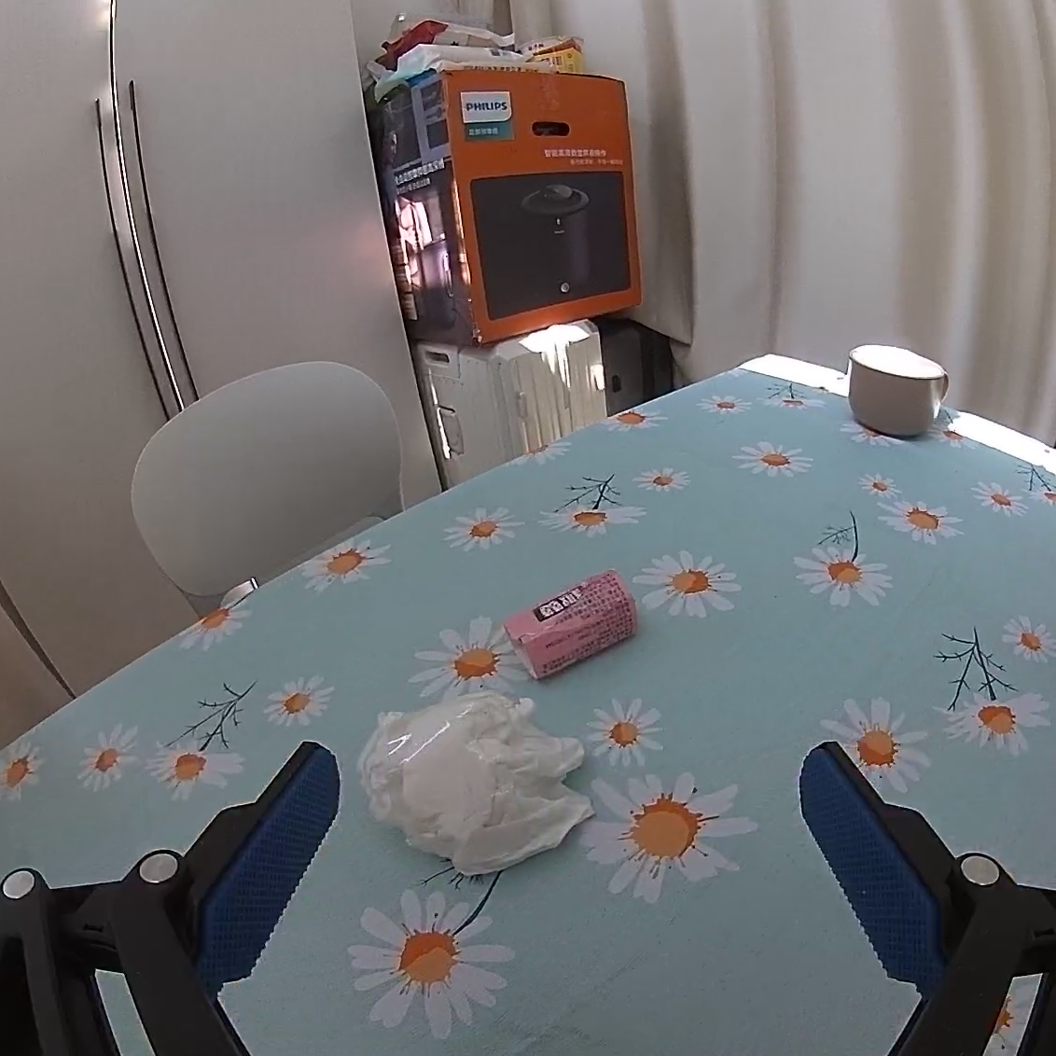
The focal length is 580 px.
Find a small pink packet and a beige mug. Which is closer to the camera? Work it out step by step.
Small pink packet: at (591, 617), depth ≈ 28.6 cm
Beige mug: at (896, 390), depth ≈ 44.5 cm
Compare the depths: 28.6 < 44.5
Closer to the camera: small pink packet
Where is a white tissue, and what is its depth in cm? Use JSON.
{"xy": [466, 777], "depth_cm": 19.9}
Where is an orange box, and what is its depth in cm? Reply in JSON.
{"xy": [508, 183], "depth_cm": 83.3}
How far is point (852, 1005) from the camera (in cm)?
14.4
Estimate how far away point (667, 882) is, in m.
0.20
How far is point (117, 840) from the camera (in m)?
0.21
